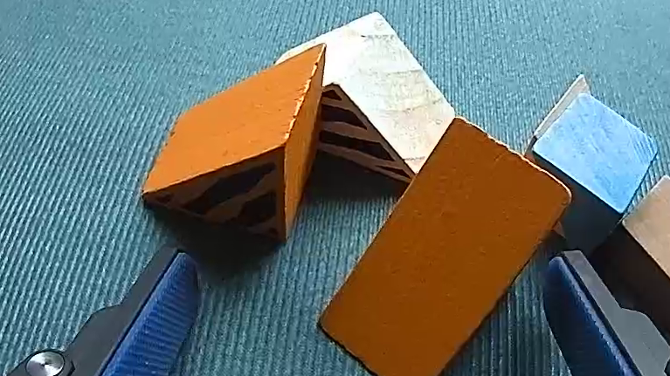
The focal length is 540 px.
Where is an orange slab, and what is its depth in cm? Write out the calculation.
Position in the image: (476, 209)
Opposite edges: (384, 224), (498, 301)
Size in pixels = sqrt((498 - 384)^2 + (301 - 224)^2) = 138 px
Real size: about 2.9 cm
Depth = focal length * real size / size in pixels = 540 * 2.9 / 138 = 11.3 cm
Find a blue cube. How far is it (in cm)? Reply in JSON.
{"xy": [592, 150], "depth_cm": 12.6}
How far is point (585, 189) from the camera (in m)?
0.119
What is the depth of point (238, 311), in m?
0.119
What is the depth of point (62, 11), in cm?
17.9
